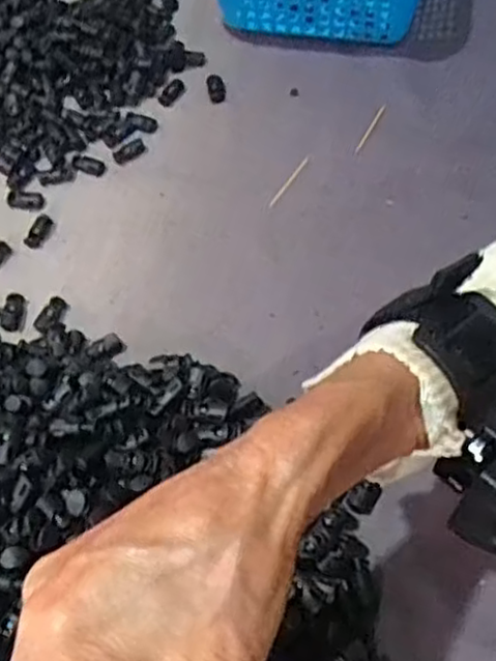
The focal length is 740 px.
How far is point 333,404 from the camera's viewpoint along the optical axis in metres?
0.237

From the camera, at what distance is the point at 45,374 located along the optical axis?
0.455m

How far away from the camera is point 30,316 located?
0.515 meters

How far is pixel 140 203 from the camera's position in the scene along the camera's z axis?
579 millimetres

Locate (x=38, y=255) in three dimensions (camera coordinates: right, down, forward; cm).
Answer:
(-15.8, -5.7, 55.1)

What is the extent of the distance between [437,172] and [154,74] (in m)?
0.260

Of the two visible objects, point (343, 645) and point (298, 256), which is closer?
point (343, 645)

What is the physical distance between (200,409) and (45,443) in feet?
0.302

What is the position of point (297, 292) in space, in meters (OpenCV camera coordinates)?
(0.035, -0.027, 0.519)

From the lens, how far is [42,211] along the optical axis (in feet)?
1.873

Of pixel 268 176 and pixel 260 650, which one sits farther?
pixel 268 176

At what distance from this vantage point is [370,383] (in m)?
0.247

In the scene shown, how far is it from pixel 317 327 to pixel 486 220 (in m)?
0.161

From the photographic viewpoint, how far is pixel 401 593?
0.405 metres

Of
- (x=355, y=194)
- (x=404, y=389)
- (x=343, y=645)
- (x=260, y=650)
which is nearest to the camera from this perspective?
(x=260, y=650)

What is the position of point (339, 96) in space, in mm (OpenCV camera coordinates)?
(78, -201, 629)

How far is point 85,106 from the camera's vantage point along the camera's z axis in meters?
0.625

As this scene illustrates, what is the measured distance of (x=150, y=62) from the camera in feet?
2.104

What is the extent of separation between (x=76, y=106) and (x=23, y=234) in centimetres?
14.4

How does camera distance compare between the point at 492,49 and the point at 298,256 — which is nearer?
the point at 298,256

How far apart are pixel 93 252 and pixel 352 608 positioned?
1.019 ft

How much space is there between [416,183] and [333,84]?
0.137 m

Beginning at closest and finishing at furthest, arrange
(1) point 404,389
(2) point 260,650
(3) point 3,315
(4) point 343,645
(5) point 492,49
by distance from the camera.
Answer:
(2) point 260,650, (1) point 404,389, (4) point 343,645, (3) point 3,315, (5) point 492,49
